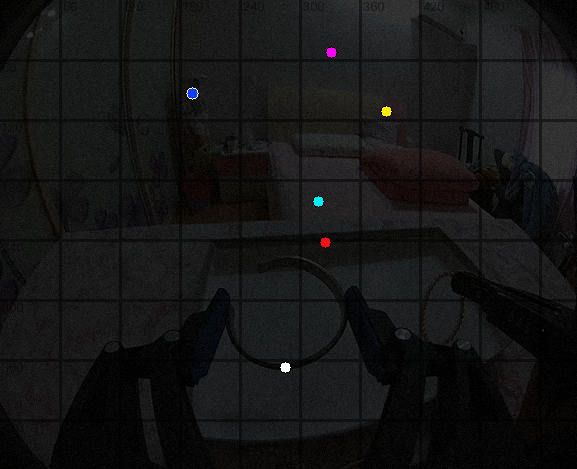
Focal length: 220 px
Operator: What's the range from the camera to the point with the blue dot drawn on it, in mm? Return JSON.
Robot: {"result_mm": 1516}
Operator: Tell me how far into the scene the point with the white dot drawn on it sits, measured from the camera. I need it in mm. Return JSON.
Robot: {"result_mm": 97}
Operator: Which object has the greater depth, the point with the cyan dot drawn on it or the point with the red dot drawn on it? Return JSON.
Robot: {"result": "point with the cyan dot drawn on it"}
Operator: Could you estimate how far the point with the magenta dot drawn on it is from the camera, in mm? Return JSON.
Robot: {"result_mm": 1579}
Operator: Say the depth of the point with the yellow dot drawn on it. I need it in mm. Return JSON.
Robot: {"result_mm": 1896}
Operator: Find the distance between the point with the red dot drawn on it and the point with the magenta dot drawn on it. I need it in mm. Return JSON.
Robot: {"result_mm": 2230}
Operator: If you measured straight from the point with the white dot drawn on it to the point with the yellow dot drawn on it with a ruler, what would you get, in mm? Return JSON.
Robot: {"result_mm": 2469}
